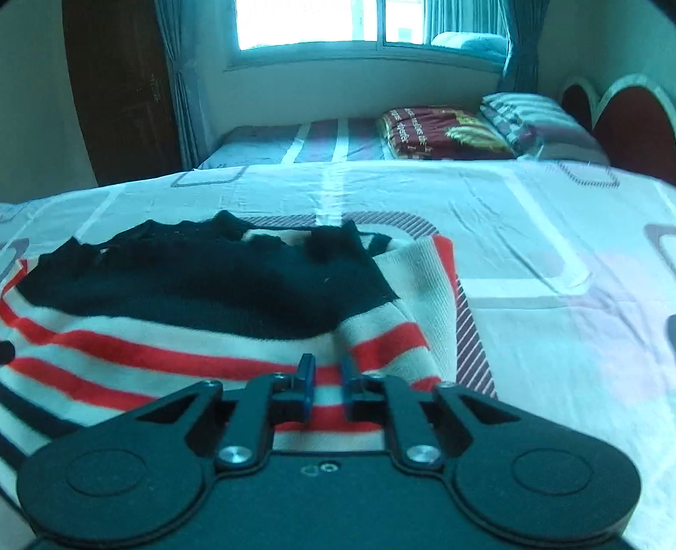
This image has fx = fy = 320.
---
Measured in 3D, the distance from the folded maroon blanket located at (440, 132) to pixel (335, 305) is 1.15 m.
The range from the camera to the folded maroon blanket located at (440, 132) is 1.10 m.
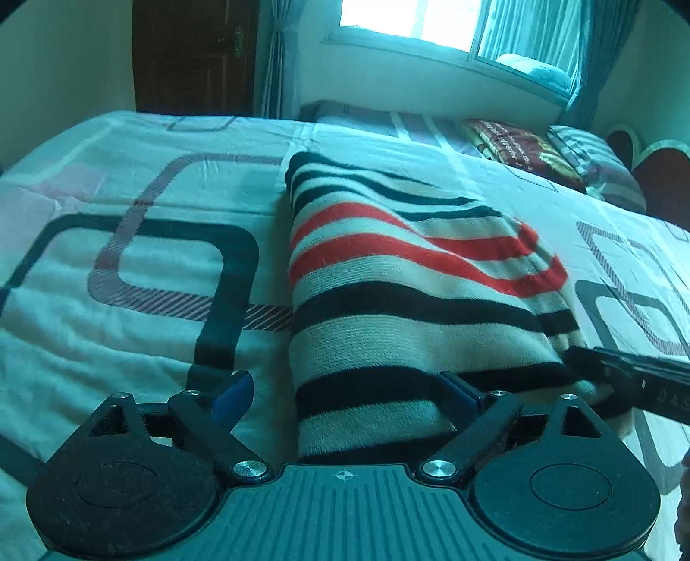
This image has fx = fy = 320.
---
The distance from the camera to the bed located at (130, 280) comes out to 0.22 m.
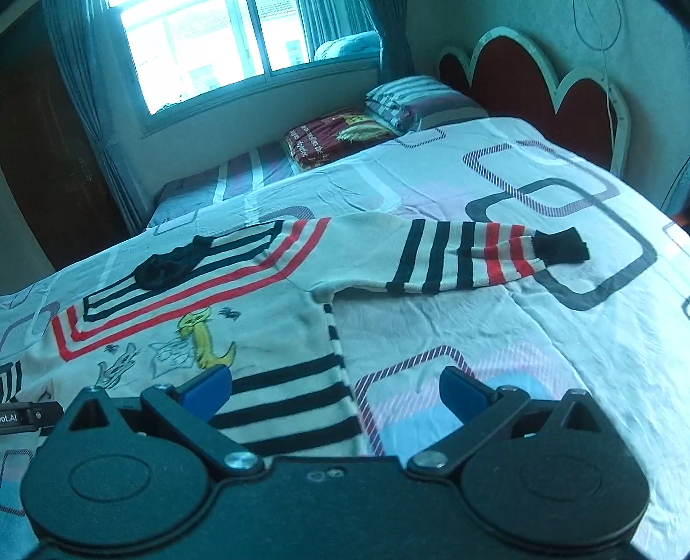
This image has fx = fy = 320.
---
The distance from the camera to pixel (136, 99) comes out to 1.45 m.
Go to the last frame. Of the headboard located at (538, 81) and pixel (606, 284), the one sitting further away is the headboard located at (538, 81).
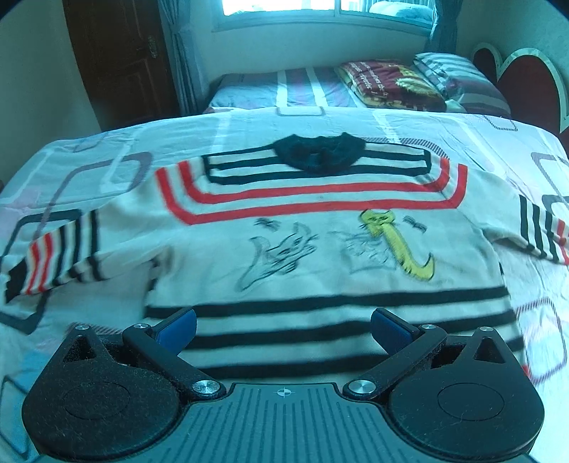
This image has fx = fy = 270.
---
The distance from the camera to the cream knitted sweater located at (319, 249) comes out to 0.31 m.
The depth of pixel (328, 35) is 1.42 m.
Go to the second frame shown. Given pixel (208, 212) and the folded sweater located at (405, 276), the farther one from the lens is pixel (208, 212).
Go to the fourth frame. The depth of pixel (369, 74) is 1.19 m.
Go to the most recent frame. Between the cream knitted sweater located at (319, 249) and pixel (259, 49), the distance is 1.85 m.
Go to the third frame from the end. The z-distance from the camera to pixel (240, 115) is 1.66 m.
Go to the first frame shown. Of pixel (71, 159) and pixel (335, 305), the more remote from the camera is pixel (71, 159).
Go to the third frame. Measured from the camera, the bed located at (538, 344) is 0.27 m away.
